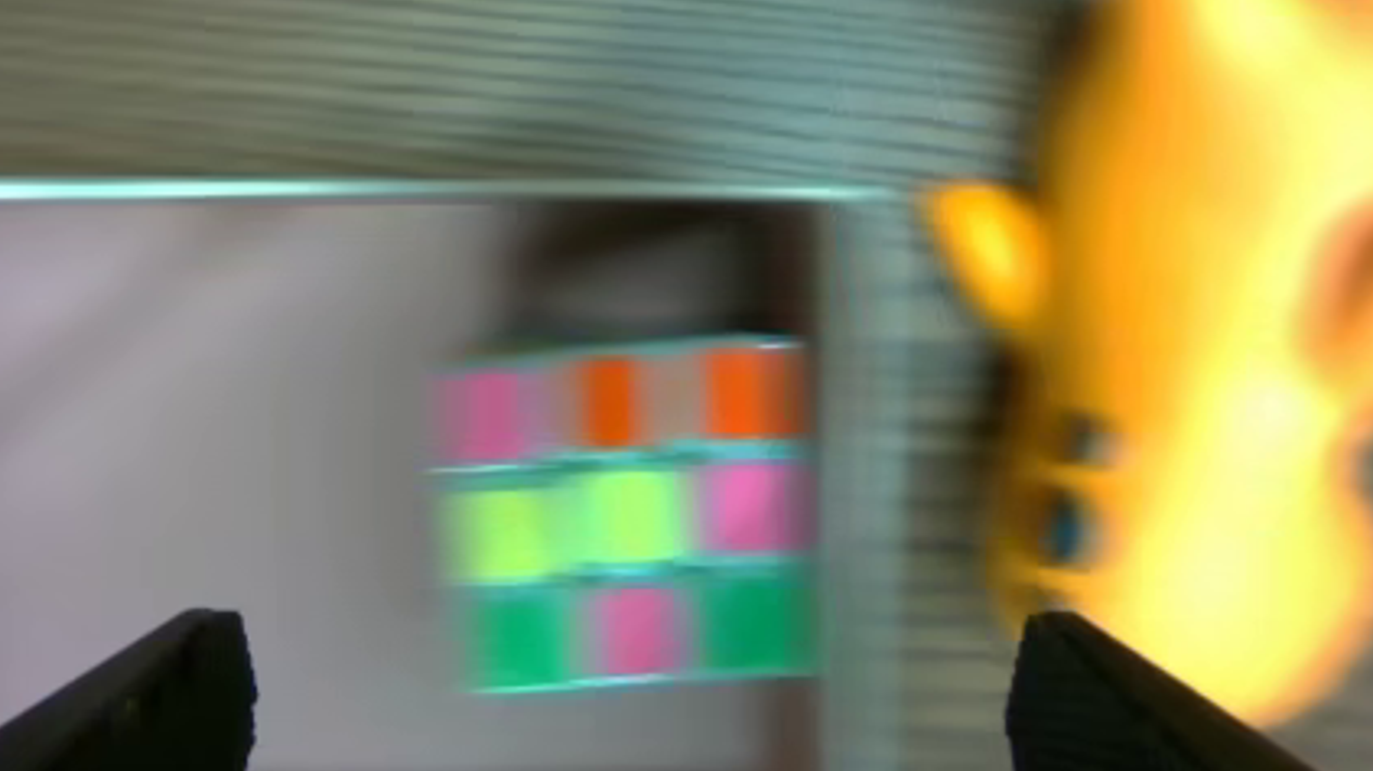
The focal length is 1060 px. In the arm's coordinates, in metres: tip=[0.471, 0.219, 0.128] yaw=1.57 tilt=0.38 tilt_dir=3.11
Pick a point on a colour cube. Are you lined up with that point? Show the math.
Colour cube: pixel (626, 483)
Spot straight below the gripper: (607, 477)
Offset right in the image ≈ 0.003 m
Offset up in the image ≈ -0.001 m
Image right, in the arm's axes = (cos(yaw), sin(yaw)) = (cos(1.57), sin(1.57)) = (0.001, 1.000)
Image up, in the arm's axes = (-sin(yaw), cos(yaw)) = (-1.000, 0.001)
Move = offset right × image right + offset up × image up = 0.003 × (0.001, 1.000) + (-0.001) × (-1.000, 0.001) = (0.001, 0.003) m
Target = tip + move = (0.471, 0.219) + (0.001, 0.003) = (0.472, 0.222) m
Length of the move = √(0.001² + 0.003²) = 0.003 m
Lined up (within 0.02 m)? 0.003 < 0.02, so yes
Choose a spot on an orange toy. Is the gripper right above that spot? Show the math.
Orange toy: pixel (1241, 274)
Spot straight below the gripper: (607, 477)
Offset right in the image ≈ 0.098 m
Offset up in the image ≈ 0.034 m
Image right, in the arm's axes = (cos(yaw), sin(yaw)) = (cos(1.57), sin(1.57)) = (0.001, 1.000)
Image up, in the arm's axes = (-sin(yaw), cos(yaw)) = (-1.000, 0.001)
Move = offset right × image right + offset up × image up = 0.098 × (0.001, 1.000) + 0.034 × (-1.000, 0.001) = (-0.034, 0.098) m
Target = tip + move = (0.471, 0.219) + (-0.034, 0.098) = (0.437, 0.317) m
Length of the move = √((-0.034)² + 0.098²) = 0.104 m
Lined up (within 0.02 m)? 0.104 ≥ 0.02, so no
